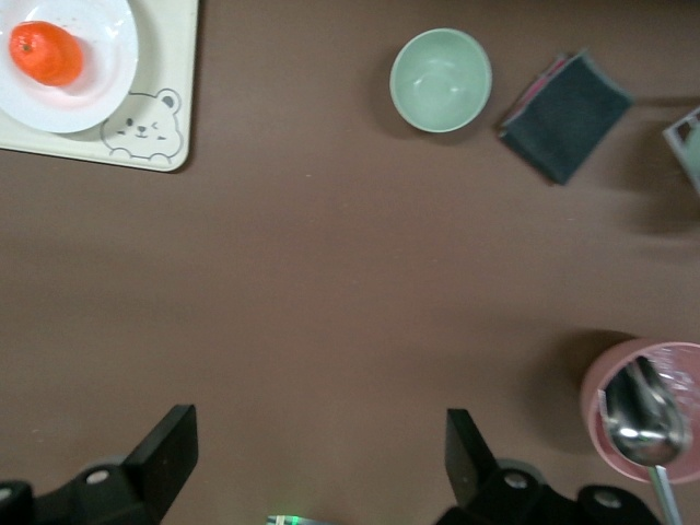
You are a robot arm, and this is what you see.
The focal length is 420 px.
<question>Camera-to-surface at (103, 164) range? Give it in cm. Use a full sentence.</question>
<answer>The z-distance from the camera to the surface at (103, 164) is 60.0cm.</answer>
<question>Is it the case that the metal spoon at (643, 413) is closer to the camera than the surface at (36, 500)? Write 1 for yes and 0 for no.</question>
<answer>0</answer>
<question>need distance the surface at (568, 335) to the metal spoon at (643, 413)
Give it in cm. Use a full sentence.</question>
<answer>As the crow flies, the surface at (568, 335) to the metal spoon at (643, 413) is 13.4cm.</answer>
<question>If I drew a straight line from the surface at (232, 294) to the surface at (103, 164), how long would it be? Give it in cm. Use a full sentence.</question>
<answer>The straight-line distance between the surface at (232, 294) and the surface at (103, 164) is 26.0cm.</answer>
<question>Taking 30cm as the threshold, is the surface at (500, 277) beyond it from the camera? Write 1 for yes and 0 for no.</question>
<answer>1</answer>
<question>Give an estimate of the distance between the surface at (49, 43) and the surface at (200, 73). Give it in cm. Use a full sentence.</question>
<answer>A string stretched from the surface at (49, 43) to the surface at (200, 73) would measure 17.6cm.</answer>
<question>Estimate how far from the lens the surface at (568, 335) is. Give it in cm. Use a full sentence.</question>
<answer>Measured from the camera, the surface at (568, 335) is 62.4cm away.</answer>
